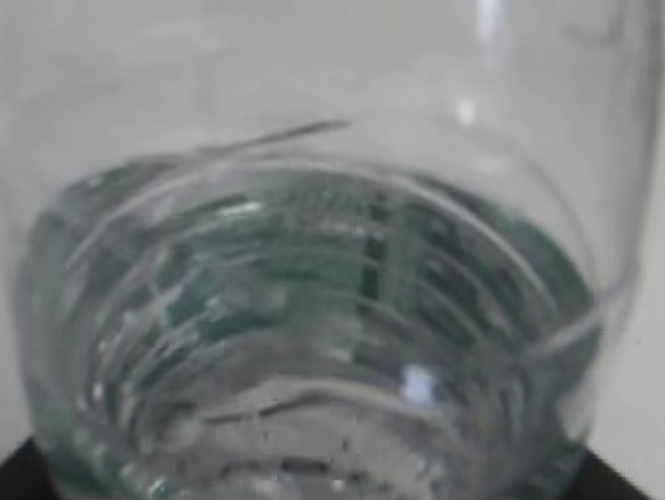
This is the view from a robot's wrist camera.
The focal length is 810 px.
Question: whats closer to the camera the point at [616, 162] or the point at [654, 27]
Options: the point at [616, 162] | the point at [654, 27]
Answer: the point at [616, 162]

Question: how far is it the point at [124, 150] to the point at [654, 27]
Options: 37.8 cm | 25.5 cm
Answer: 25.5 cm

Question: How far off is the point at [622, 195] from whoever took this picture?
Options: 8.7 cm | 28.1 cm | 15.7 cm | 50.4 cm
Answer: 28.1 cm

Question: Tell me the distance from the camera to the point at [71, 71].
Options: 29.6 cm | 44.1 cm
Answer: 29.6 cm

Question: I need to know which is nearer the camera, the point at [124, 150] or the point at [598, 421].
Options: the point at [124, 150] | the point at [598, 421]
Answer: the point at [598, 421]

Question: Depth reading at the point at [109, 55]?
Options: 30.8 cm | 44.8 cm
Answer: 30.8 cm

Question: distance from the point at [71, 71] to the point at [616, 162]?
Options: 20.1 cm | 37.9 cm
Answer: 20.1 cm

